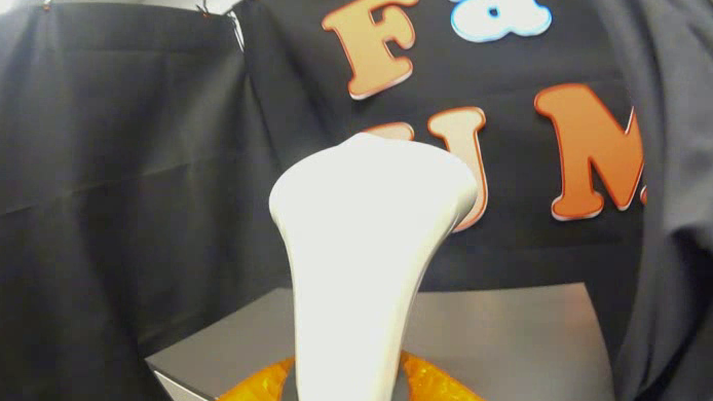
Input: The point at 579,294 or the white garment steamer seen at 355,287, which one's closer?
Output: the white garment steamer seen at 355,287
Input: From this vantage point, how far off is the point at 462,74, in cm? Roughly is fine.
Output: around 73 cm
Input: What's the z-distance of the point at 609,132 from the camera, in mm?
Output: around 593 mm
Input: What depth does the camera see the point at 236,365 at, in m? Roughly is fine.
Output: around 0.35 m
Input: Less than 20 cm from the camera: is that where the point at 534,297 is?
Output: no
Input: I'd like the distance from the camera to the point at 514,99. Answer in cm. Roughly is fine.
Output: around 69 cm
